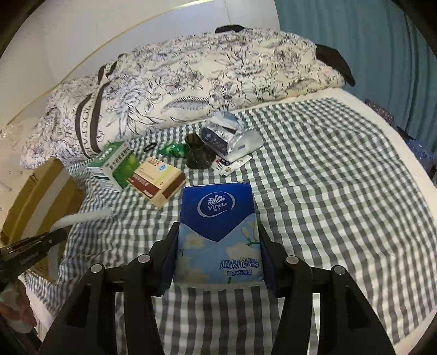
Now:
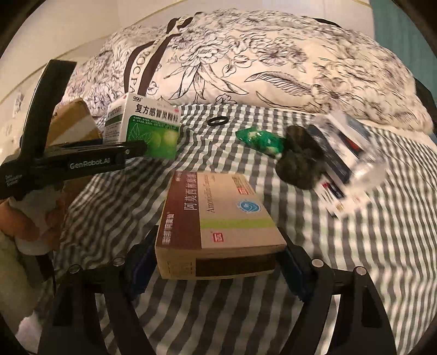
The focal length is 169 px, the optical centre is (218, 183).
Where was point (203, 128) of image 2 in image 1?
[142, 155]
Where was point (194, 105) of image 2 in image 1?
[132, 141]
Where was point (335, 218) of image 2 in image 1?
[225, 176]
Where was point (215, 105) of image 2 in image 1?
[146, 136]
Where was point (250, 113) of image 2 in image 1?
[170, 134]
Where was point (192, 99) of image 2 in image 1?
[130, 136]
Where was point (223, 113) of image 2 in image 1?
[153, 140]
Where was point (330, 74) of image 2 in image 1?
[222, 82]
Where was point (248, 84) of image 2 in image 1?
[163, 114]
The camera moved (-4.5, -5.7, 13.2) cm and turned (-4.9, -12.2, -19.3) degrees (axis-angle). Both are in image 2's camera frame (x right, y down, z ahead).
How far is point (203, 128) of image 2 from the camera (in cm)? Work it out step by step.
Match in image 1: (142, 155)
Lens distortion: too large to triangulate
Estimated depth ≈ 30.1 cm
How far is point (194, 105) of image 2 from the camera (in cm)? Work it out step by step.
Match in image 1: (132, 141)
Lens distortion: too large to triangulate
Estimated depth ≈ 35.0 cm
